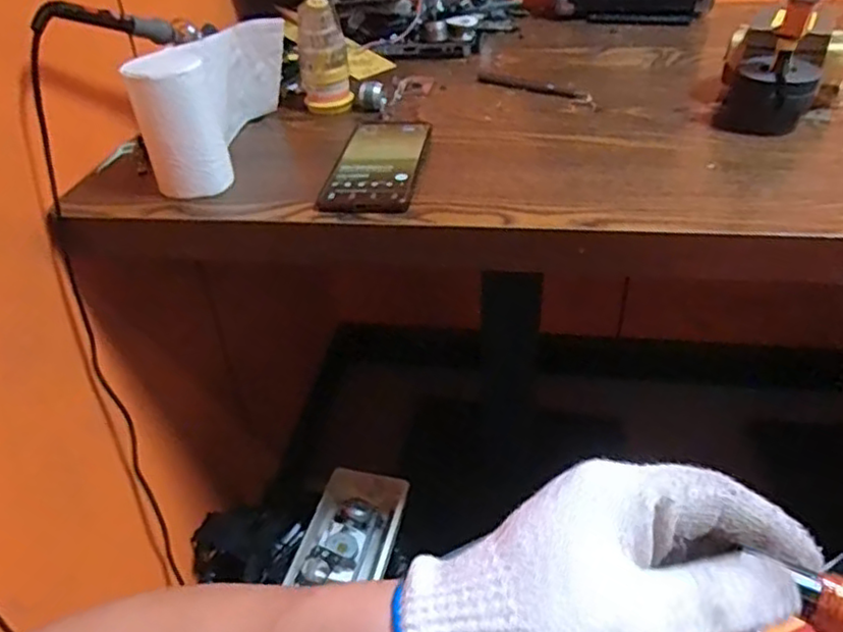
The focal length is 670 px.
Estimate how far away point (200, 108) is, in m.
0.559
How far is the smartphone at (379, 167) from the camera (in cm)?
57.0
